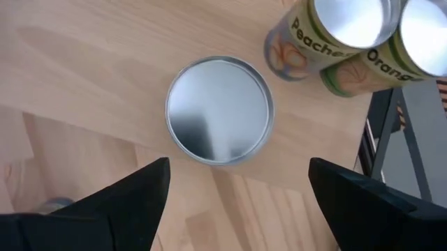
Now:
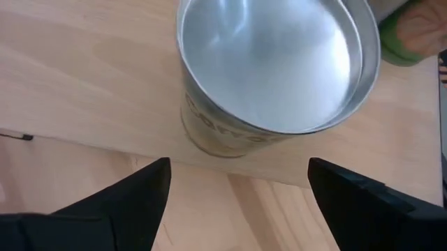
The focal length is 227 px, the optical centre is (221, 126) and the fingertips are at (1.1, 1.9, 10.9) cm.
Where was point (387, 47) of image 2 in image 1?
[331, 82]
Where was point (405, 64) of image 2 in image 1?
[342, 96]
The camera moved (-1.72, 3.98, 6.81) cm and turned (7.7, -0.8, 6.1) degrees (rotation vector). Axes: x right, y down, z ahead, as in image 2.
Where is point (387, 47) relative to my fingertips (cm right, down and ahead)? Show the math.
Same point in image 1: (331, 82)
Lens distortion: small
Without the rotation = (331, 82) rotated by (-7.7, 0.8, -6.1) degrees = (329, 101)
Shift in x = 329 - 387 = -58 px
Pixels from centre = 329 - 221 = 108 px
Depth = (focal length · move right - pixels from centre · move ahead) / shift = (227 · (-1.72) - 108 · 6.81) / (-58) = (-390.44 - 735.48) / (-58) = -1125.92 / (-58) = 19.4 cm
Right of the camera ≈ 14.4 cm
Down from the camera ≈ -6.8 cm
From the fingertips = (right, down, depth) - fingertips = (14.4, -6.8, 19.4) - (1.1, 1.9, 10.9) = (13.3, -8.7, 8.5) cm
If I closed now, would that point be between the fingertips? no
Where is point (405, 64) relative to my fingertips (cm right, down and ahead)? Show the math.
Same point in image 1: (342, 96)
Lens distortion: small
Without the rotation = (342, 96) rotated by (-7.7, 0.8, -6.1) degrees = (342, 114)
Shift in x = 342 - 405 = -63 px
Pixels from centre = 342 - 221 = 121 px
Depth = (focal length · move right - pixels from centre · move ahead) / shift = (227 · (-1.72) - 121 · 6.81) / (-63) = (-390.44 - 824.01) / (-63) = -1214.45 / (-63) = 19.3 cm
Right of the camera ≈ 15.9 cm
Down from the camera ≈ -5.4 cm
From the fingertips = (right, down, depth) - fingertips = (15.9, -5.4, 19.3) - (1.1, 1.9, 10.9) = (14.8, -7.3, 8.4) cm
If I closed now, would that point be between the fingertips? no
